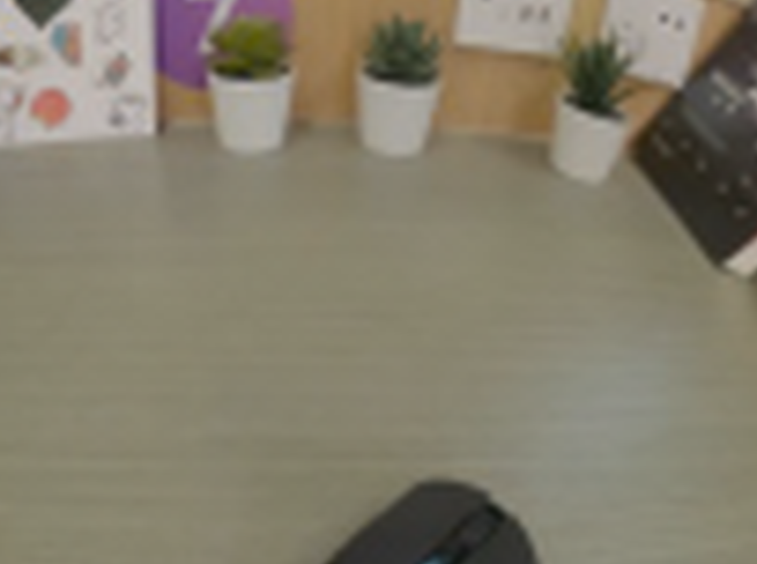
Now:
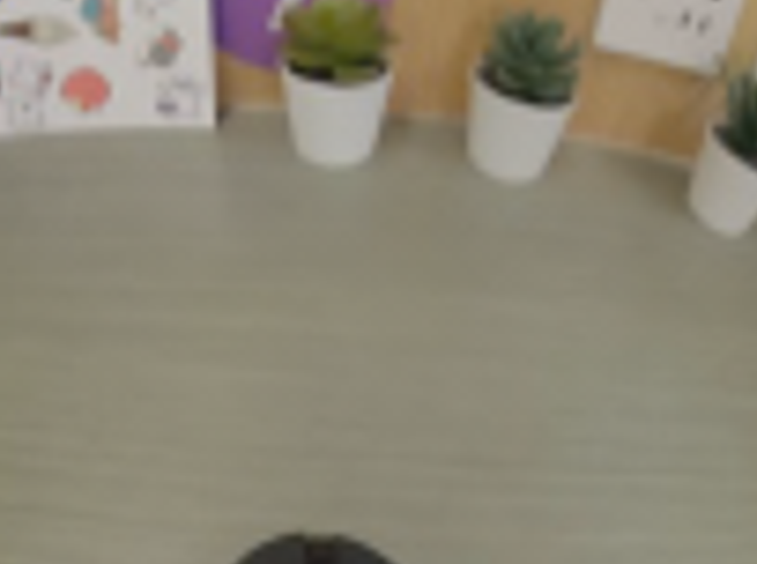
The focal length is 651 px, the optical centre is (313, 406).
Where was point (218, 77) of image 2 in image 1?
[159, 95]
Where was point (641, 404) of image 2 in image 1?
[518, 282]
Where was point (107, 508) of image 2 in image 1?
[68, 364]
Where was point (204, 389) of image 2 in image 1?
[150, 285]
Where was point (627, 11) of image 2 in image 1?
[478, 12]
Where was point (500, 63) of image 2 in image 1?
[378, 55]
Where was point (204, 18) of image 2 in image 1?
[148, 45]
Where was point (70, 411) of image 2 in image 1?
[38, 307]
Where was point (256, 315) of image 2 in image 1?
[191, 240]
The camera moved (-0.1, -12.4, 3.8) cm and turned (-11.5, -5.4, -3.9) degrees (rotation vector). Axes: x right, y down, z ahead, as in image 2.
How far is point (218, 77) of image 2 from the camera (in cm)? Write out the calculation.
Same point in image 1: (159, 95)
Lens distortion: too large to triangulate
Depth: about 35.9 cm
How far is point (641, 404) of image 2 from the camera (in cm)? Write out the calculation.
Same point in image 1: (518, 282)
Lens distortion: too large to triangulate
Depth: about 27.3 cm
